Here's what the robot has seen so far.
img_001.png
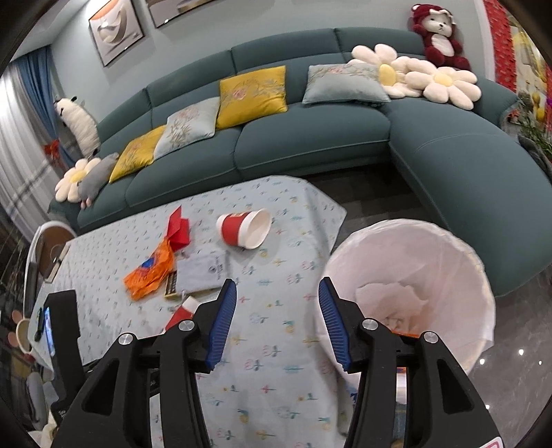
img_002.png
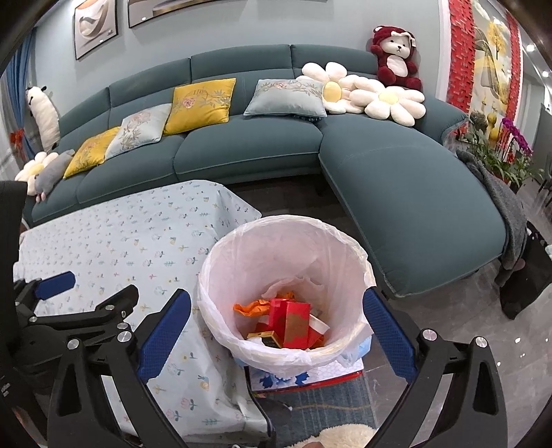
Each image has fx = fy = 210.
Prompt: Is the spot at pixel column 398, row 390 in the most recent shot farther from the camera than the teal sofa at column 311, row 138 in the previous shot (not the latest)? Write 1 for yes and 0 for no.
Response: 0

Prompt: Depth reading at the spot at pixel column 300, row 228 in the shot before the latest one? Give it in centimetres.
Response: 36.3

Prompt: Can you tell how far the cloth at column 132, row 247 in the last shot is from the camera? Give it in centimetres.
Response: 37.4

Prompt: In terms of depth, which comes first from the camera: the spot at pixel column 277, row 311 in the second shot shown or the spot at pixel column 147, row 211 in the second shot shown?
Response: spot at pixel column 277, row 311 in the second shot shown

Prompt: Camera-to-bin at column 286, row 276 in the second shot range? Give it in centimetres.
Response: 45.5

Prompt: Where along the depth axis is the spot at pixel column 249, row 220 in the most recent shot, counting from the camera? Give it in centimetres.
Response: 60.0

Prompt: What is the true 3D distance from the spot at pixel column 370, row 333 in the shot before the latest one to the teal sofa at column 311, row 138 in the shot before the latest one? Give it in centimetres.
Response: 84.4

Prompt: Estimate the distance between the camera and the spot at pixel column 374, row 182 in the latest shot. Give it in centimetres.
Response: 57.1

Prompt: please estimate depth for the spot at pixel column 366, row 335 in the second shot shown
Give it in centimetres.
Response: 23.3

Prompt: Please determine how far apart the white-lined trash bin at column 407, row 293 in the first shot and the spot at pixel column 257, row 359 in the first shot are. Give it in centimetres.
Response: 30.8

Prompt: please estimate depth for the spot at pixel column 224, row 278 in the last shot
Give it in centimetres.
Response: 34.1

